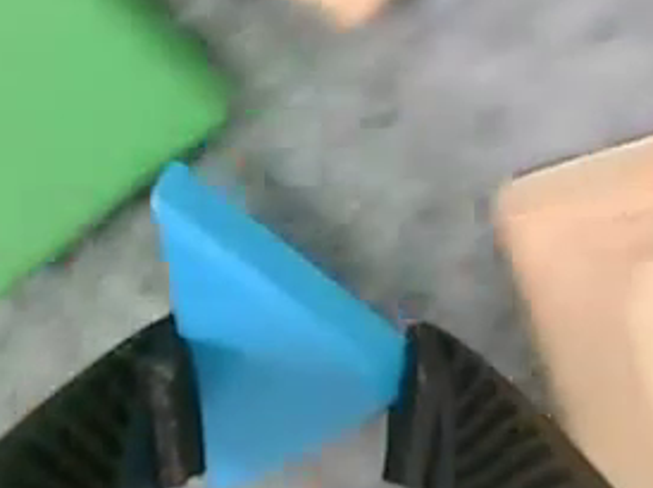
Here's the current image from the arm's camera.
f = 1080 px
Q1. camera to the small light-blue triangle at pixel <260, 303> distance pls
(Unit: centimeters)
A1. 11.1

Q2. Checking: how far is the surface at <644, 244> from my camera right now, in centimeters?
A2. 11.5

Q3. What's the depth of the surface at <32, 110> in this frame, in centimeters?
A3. 10.9

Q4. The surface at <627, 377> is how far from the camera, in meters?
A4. 0.125

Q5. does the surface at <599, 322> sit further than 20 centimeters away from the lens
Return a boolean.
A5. false

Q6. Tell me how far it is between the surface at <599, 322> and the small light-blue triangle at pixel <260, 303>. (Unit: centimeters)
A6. 3.8

